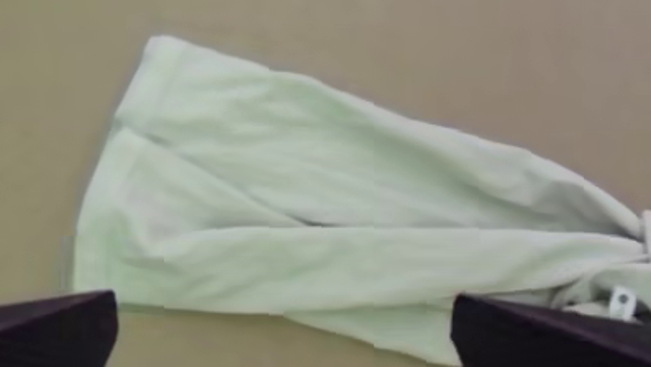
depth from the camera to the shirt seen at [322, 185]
The distance from the camera to the shirt seen at [322, 185] is 14.4 inches.
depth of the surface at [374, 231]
The distance from the camera to the surface at [374, 231] is 14.0 inches.
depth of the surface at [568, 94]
The distance from the camera to the surface at [568, 94] is 16.8 inches.
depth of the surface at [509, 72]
The distance from the camera to the surface at [509, 72] is 16.6 inches.
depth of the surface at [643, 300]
The distance from the camera to the surface at [643, 300] is 12.8 inches.
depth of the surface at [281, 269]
The distance from the camera to the surface at [281, 269] is 13.4 inches.
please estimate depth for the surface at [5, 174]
The distance from the camera to the surface at [5, 174] is 13.3 inches.
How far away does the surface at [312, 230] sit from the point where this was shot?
The surface at [312, 230] lies at roughly 13.6 inches from the camera.
